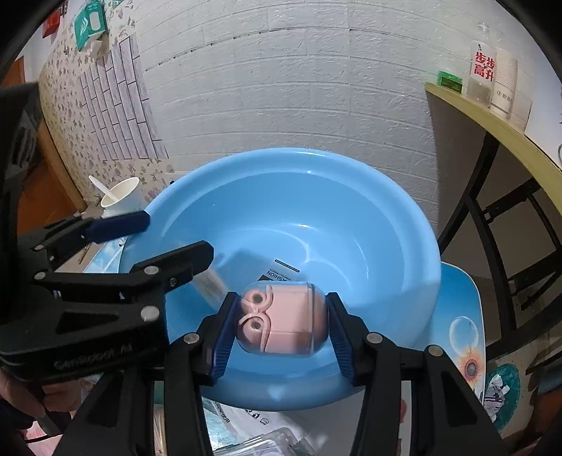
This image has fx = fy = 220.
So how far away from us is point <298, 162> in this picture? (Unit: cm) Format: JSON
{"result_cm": 24.1}
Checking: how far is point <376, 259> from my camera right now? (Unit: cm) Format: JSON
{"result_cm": 19.3}
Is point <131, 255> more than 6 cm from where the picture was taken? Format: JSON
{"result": true}
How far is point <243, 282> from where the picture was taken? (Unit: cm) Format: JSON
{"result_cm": 22.6}
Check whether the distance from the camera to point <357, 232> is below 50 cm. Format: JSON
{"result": true}
